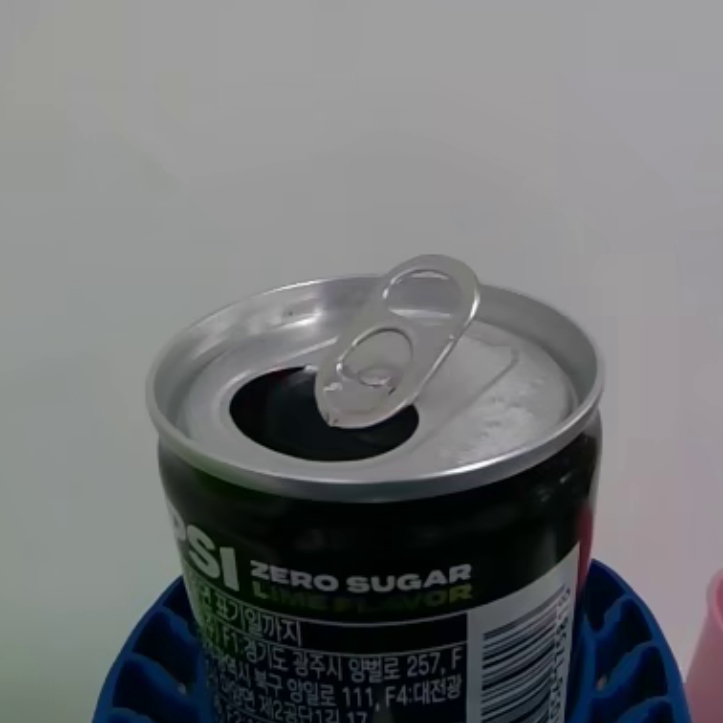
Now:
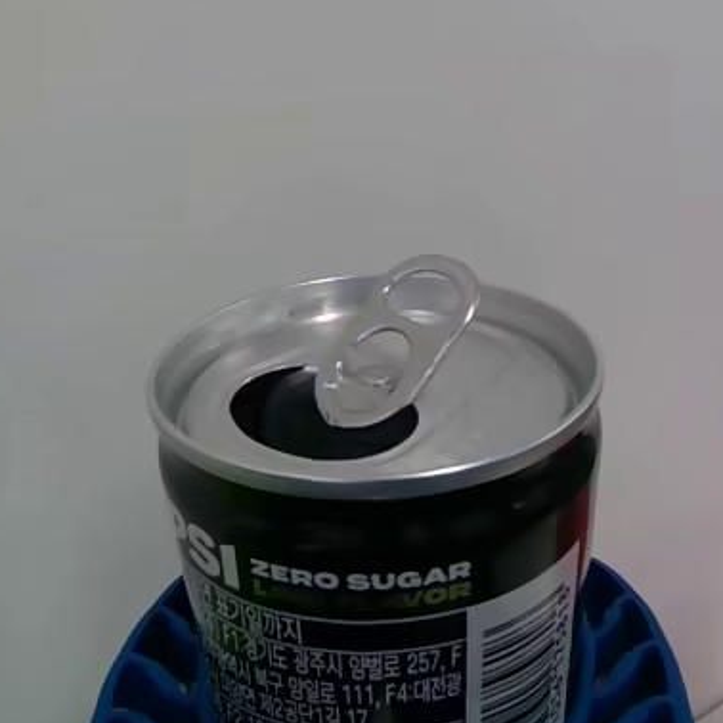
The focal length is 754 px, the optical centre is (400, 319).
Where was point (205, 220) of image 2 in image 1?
[329, 236]
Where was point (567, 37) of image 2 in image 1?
[555, 153]
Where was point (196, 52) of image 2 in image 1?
[340, 135]
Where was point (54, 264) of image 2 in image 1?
[241, 250]
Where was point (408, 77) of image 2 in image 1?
[457, 165]
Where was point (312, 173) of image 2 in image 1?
[394, 216]
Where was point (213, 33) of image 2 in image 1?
[351, 125]
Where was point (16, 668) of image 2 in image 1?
[156, 527]
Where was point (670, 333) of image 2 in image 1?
[610, 367]
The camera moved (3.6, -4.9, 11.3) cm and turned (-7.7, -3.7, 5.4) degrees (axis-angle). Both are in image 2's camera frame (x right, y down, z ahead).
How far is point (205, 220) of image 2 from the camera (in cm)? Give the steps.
Same point in image 1: (329, 236)
Lens distortion: small
Corrected for the turn = (329, 236) rotated by (7.7, 3.7, -5.4) degrees = (364, 137)
Shift in x = 364 - 205 = 159 px
Pixels from centre = 364 - 400 = -36 px
Depth = (focal length * move right - pixels from centre * move ahead) / shift = (754 * 3.6 - (-36) * 11.3) / 159 = (2714.4 - (-406.8)) / 159 = 3121.2 / 159 = 19.6 cm
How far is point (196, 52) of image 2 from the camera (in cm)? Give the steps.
Same point in image 1: (340, 135)
Lens distortion: small
Corrected for the turn = (340, 135) rotated by (7.7, 3.7, -5.4) degrees = (365, 29)
Shift in x = 365 - 196 = 169 px
Pixels from centre = 365 - 400 = -35 px
Depth = (focal length * move right - pixels from centre * move ahead) / shift = (754 * 3.6 - (-35) * 11.3) / 169 = (2714.4 - (-395.5)) / 169 = 3109.9 / 169 = 18.4 cm
